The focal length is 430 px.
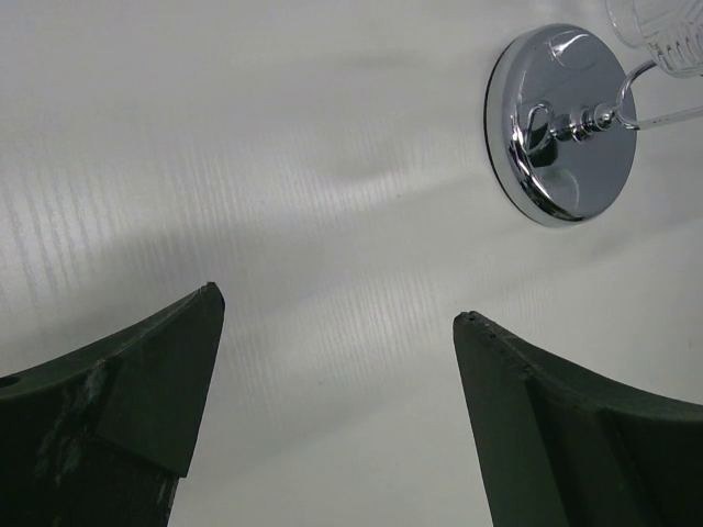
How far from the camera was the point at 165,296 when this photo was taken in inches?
8.24

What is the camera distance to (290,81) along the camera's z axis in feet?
0.768

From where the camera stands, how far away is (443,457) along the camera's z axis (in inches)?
11.41

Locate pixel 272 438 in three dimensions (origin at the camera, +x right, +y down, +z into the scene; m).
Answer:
(-0.045, 0.094, 0.236)

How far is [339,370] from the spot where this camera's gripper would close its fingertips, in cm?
11.2

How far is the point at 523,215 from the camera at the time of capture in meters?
0.316

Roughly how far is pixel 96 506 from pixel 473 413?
98 millimetres

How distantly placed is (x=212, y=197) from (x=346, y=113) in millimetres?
92

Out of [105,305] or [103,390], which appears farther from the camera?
[105,305]

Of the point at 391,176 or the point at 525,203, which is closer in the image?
the point at 391,176

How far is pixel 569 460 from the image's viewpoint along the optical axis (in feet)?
0.235

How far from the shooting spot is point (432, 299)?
28.1cm

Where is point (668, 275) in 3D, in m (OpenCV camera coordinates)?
(0.299, 0.006, 0.405)

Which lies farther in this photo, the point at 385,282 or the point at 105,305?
the point at 385,282

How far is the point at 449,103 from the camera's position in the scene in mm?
283

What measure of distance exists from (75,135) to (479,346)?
193mm

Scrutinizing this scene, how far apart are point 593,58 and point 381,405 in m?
0.292

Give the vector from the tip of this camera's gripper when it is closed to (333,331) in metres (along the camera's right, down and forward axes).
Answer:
(-0.006, 0.017, 0.101)

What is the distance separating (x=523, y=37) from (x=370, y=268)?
0.661 ft

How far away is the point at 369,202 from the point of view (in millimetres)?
258

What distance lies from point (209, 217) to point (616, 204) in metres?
0.335

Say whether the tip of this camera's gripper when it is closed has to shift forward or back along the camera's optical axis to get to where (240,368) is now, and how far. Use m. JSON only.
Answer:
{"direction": "forward", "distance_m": 0.078}

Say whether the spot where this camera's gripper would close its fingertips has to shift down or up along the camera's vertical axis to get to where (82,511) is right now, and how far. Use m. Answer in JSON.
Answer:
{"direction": "down", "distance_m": 0.024}

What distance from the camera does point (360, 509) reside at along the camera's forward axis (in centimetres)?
26.3

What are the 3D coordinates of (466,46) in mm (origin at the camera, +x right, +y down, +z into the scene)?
(75, -150, 288)

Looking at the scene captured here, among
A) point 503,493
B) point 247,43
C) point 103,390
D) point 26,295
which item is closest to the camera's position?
point 103,390

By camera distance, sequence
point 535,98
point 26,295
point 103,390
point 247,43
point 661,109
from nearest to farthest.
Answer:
point 103,390
point 26,295
point 247,43
point 535,98
point 661,109
